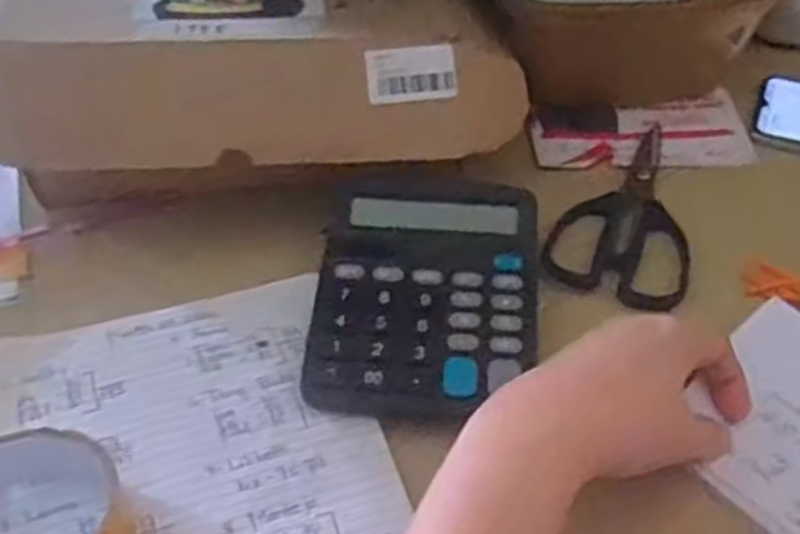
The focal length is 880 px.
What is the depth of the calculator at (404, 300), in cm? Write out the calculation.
Edges: (418, 178), (418, 422)
Physical span across the line of sight ≈ 13.1 cm
Span in pixels = 422 − 178 = 244 px
Depth = focal length × physical span / span in pixels = 880 × 13.1 / 244 = 47.2 cm
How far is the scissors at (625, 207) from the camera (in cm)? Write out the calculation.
Edges: (656, 125), (656, 312)
Physical span across the line of sight ≈ 11.5 cm
Span in pixels = 312 − 125 = 187 px
Depth = focal length × physical span / span in pixels = 880 × 11.5 / 187 = 54.1 cm
